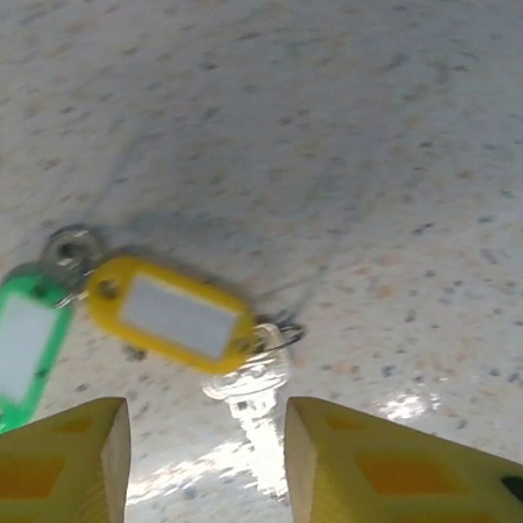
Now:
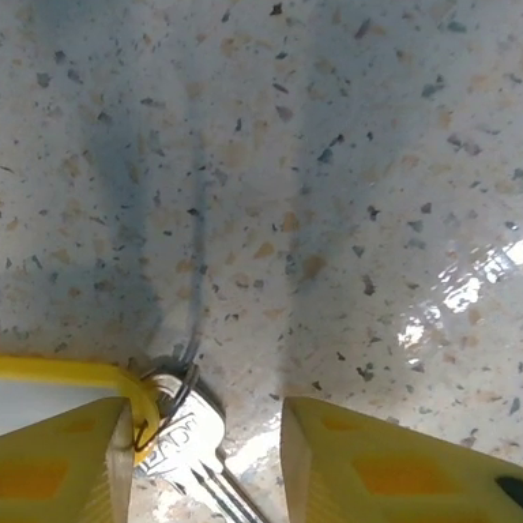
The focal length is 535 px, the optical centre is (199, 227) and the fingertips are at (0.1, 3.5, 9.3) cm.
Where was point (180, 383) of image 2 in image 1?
[273, 335]
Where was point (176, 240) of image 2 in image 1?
[316, 243]
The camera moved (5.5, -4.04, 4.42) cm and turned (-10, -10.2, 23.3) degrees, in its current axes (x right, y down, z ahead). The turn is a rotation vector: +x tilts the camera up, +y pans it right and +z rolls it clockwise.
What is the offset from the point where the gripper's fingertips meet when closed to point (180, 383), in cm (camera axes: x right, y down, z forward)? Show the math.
Same point in image 1: (273, 335)
Lens distortion: small
Corrected for the turn = (273, 335) rotated by (10, 10.2, -23.3) degrees = (389, 187)
Disparity in x = 389 − 180 = 209 px
Pixels from centre = 389 − 199 = 190 px
Depth = (focal length × move right − pixels from centre × move ahead) ÷ disparity = (535 × 5.5 − 190 × 4.42) ÷ 209 = (2942.5 − 839.8) ÷ 209 = 2102.7 ÷ 209 = 10.1 cm
Right of the camera = (x − centre x) × depth ÷ focal length = (180 − 199) × 10.1 ÷ 535 = -0.4 cm
Down from the camera = (y − centre y) × depth ÷ focal length = (383 − 227) × 10.1 ÷ 535 = 2.9 cm
From the fingertips = (right, down, depth) − fingertips = (-0.4, 2.9, 10.1) − (0.1, 3.5, 9.3) = (-0.5, -0.6, 0.8) cm
Between the fingers? maybe
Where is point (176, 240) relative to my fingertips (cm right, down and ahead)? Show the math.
Same point in image 1: (316, 243)
Lens distortion: small
Corrected for the turn = (316, 243) rotated by (10, 10.2, -23.3) degrees = (399, 78)
Disparity in x = 399 − 176 = 223 px
Pixels from centre = 399 − 199 = 200 px
Depth = (focal length × move right − pixels from centre × move ahead) ÷ disparity = (535 × 5.5 − 200 × 4.42) ÷ 223 = (2942.5 − 884) ÷ 223 = 2058.5 ÷ 223 = 9.2 cm
Right of the camera = (x − centre x) × depth ÷ focal length = (176 − 199) × 9.2 ÷ 535 = -0.4 cm
Down from the camera = (y − centre y) × depth ÷ focal length = (240 − 227) × 9.2 ÷ 535 = 0.2 cm
From the fingertips = (right, down, depth) − fingertips = (-0.4, 0.2, 9.2) − (0.1, 3.5, 9.3) = (-0.5, -3.3, -0.1) cm
Between the fingers? no
